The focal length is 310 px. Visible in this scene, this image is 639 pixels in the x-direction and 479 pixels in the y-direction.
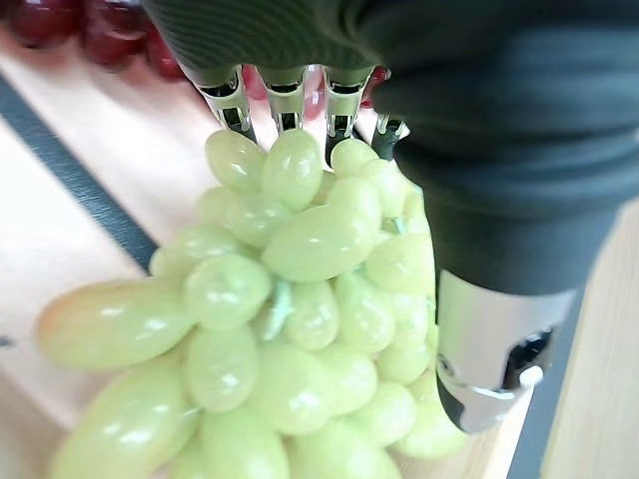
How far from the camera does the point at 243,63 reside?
85 mm

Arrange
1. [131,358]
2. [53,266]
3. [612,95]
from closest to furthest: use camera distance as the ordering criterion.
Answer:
[612,95] < [131,358] < [53,266]

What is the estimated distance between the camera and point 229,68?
0.301 feet

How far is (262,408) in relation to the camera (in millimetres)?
108

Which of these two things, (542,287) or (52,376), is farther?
(52,376)

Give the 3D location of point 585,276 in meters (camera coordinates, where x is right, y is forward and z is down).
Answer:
(0.053, 0.065, 0.004)

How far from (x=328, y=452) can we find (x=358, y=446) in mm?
13

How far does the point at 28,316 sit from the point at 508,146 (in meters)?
0.18

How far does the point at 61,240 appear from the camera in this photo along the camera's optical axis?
143mm

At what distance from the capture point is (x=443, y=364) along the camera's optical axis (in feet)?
0.29

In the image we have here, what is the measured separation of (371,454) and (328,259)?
79mm

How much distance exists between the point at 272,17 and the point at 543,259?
0.238 ft

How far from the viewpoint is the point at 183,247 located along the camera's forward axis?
117mm

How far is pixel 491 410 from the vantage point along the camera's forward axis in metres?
0.09

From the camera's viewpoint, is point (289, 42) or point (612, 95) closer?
point (612, 95)

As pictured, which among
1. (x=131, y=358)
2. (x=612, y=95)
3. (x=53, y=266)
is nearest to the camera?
(x=612, y=95)

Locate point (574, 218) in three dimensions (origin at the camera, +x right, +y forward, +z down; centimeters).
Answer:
(4.2, 5.4, -0.7)

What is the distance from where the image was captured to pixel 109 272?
0.15 metres

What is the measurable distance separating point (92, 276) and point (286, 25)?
0.461ft

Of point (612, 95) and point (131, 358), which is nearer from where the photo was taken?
point (612, 95)

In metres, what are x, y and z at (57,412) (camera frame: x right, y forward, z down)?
(-0.109, 0.126, 0.063)

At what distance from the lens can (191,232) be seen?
0.391ft
